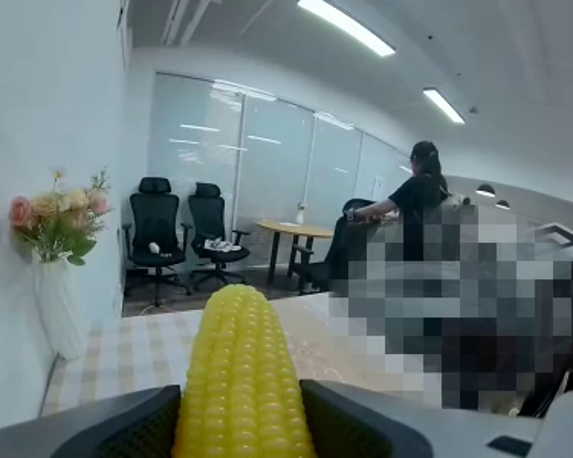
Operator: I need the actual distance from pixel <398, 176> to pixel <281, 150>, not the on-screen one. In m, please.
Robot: 2.90 meters.
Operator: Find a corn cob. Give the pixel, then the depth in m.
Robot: <243, 454>, 0.06 meters
